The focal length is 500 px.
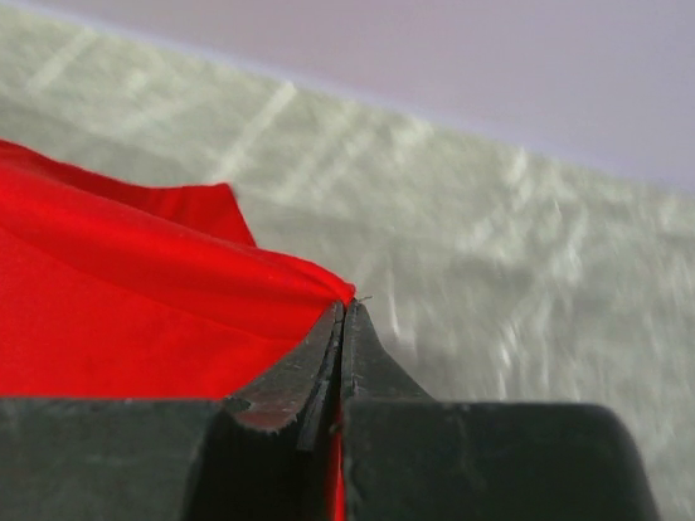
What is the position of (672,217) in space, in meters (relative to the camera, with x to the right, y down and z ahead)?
(0.207, -0.028, 0.306)

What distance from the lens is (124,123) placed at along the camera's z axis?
330 millimetres

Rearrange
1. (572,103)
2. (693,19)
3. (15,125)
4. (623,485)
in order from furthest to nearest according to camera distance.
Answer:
(15,125), (572,103), (693,19), (623,485)

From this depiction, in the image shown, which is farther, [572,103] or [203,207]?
[203,207]

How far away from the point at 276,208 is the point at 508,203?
14.6 centimetres

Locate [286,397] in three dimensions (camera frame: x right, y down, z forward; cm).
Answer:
(-1.0, 2.2, 8.1)

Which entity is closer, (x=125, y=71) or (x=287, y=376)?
(x=287, y=376)

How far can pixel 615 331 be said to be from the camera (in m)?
0.287

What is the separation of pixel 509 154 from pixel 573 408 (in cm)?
31.0

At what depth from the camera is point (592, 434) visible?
32mm

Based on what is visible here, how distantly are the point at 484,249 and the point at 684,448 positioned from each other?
156 mm

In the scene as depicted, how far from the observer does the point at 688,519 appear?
0.259 m

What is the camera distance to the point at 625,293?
0.961ft

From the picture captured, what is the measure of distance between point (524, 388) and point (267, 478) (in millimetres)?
258

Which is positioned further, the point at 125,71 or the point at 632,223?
the point at 125,71

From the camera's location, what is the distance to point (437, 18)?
0.251 metres

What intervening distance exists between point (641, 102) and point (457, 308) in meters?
0.150

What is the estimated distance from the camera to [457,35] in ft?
0.844

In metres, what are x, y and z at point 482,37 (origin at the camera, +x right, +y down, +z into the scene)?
(0.070, -0.116, 0.253)

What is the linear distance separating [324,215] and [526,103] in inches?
5.45

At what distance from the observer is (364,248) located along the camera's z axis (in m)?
0.303

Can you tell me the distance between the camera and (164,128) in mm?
329

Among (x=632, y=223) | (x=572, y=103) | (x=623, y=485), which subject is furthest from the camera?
(x=632, y=223)
